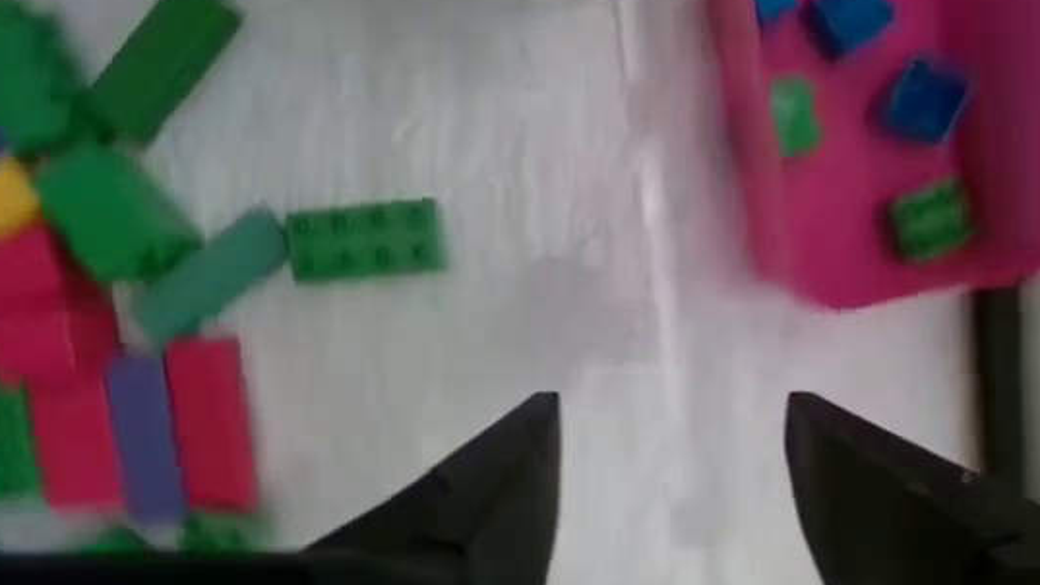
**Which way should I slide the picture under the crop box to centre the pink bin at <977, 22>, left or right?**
Left.

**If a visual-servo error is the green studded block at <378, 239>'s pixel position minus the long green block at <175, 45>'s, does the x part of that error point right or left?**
Right.

